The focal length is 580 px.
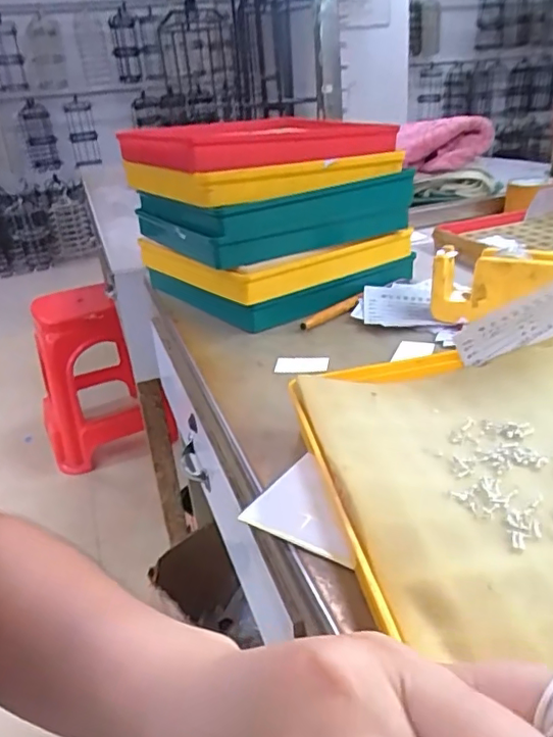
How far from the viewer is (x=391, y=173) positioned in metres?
0.687

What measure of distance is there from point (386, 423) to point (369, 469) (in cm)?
5.9

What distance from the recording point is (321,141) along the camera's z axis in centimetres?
67.2

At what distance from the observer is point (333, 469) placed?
1.110 ft

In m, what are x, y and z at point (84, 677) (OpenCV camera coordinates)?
(-0.066, 0.106, 0.197)

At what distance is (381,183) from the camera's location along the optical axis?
26.78 inches

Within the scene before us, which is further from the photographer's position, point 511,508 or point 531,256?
point 531,256

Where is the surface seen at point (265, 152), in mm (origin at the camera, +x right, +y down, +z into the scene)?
(-12, -244, 651)

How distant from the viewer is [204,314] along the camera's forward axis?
711 mm

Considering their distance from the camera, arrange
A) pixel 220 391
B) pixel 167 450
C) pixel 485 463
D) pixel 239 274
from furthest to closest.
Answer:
1. pixel 167 450
2. pixel 239 274
3. pixel 220 391
4. pixel 485 463

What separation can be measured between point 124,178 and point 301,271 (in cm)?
25.7

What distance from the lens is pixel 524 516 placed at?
0.308 metres

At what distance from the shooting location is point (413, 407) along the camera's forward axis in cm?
41.1

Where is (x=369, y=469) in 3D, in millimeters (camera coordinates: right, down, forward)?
(55, 59, 337)

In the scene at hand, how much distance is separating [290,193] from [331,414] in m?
0.337

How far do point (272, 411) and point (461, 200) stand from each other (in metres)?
0.716

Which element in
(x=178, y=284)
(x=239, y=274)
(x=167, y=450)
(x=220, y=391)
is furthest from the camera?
(x=167, y=450)

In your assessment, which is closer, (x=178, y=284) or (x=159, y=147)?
(x=159, y=147)

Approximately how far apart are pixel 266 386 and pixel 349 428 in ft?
0.548

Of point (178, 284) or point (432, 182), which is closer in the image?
point (178, 284)

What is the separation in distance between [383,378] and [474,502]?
14.9cm

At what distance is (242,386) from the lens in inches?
21.18

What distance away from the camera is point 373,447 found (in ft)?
1.174
